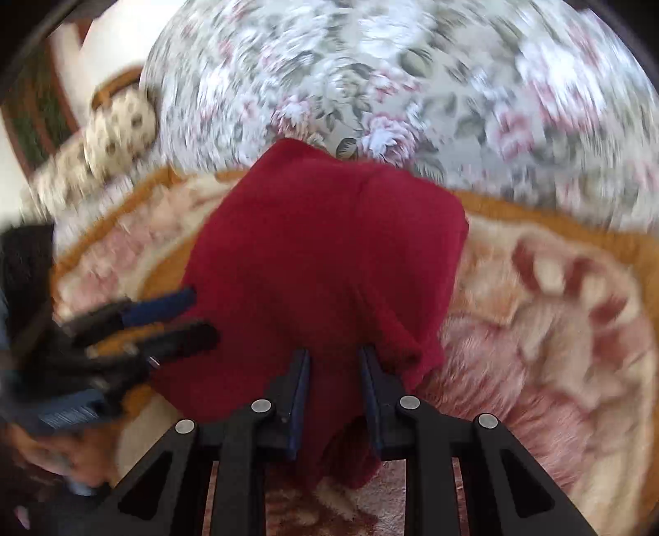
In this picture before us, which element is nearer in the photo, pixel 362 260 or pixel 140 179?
pixel 362 260

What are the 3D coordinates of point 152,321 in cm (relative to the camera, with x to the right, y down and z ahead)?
(-12.6, 3.5, 14.7)

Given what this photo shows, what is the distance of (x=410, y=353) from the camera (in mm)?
101

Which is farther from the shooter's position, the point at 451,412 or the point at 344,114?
the point at 344,114

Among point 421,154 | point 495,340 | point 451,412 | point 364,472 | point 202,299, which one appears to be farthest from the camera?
point 421,154

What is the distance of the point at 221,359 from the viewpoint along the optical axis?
125 millimetres

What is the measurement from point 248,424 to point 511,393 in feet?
0.446

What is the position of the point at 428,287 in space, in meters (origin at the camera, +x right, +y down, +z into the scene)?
(0.049, 0.009, 0.121)

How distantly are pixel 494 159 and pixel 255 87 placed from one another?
1.277ft

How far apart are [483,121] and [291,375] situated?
12.04 inches

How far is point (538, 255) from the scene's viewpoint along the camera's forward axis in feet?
0.550

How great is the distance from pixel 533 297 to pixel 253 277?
191 mm

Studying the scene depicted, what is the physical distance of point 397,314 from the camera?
114mm

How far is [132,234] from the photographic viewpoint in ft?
1.228

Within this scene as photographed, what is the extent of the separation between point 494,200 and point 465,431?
0.270m

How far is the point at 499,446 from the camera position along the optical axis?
5.0cm

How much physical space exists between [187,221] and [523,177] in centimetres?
45.0

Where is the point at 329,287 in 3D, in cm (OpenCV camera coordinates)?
(0.0, 1.0, 12.5)

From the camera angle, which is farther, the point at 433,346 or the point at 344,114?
the point at 344,114

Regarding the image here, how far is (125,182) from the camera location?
500 mm

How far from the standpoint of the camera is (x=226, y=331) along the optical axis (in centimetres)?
13.2

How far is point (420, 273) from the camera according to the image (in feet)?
0.408

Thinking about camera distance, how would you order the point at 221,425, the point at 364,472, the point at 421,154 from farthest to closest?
the point at 421,154 > the point at 364,472 > the point at 221,425
